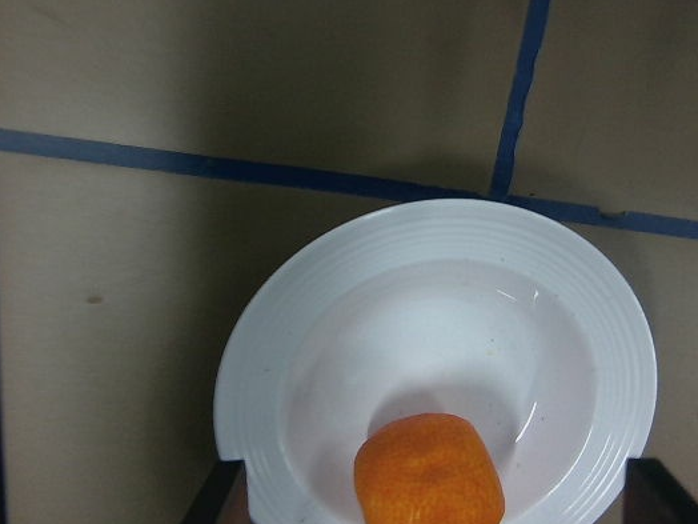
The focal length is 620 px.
[request] Please tell me the depth of the surface at (497, 326) as seen from the camera. I need it in centimeters.
[reply] 34.2 cm
[request] What's the camera depth reading for the surface at (433, 174) (centimeters)?
[reply] 33.6 cm
[request] How far back from the lens is the surface at (179, 195) (centimeters)?
[reply] 33.0 cm
[request] Between the surface at (617, 507) and the surface at (261, 304), what's the distance (centimeters)?
[reply] 28.5 cm
[request] If I'm looking through this camera, how far away is the surface at (413, 280) (centimeters)?
[reply] 32.0 cm
